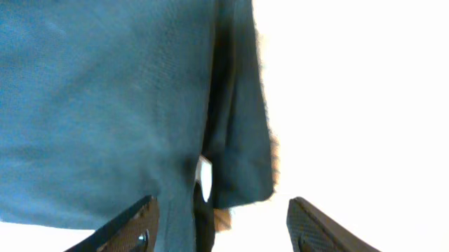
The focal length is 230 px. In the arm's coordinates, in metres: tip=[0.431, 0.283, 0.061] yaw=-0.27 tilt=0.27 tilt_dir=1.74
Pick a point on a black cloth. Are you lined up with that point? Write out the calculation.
Black cloth: pixel (91, 83)
Going straight down, the gripper lands at: (233, 159)
Gap right in the image ≈ -0.098 m
Gap up in the image ≈ 0.051 m
Image right, in the arm's axes = (cos(yaw), sin(yaw)) = (cos(-0.27), sin(-0.27)) = (0.964, -0.267)
Image up, in the arm's axes = (-sin(yaw), cos(yaw)) = (0.267, 0.964)
Move = gap right * image right + gap up * image up = -0.098 * (0.964, -0.267) + 0.051 * (0.267, 0.964) = (-0.081, 0.075) m
Goal = tip + move = (0.431, 0.283) + (-0.081, 0.075) = (0.350, 0.358) m
Distance to move = sqrt((-0.081)^2 + 0.075^2) = 0.110 m
Lined up (within 0.02 m)? 0.110 >= 0.02, so no
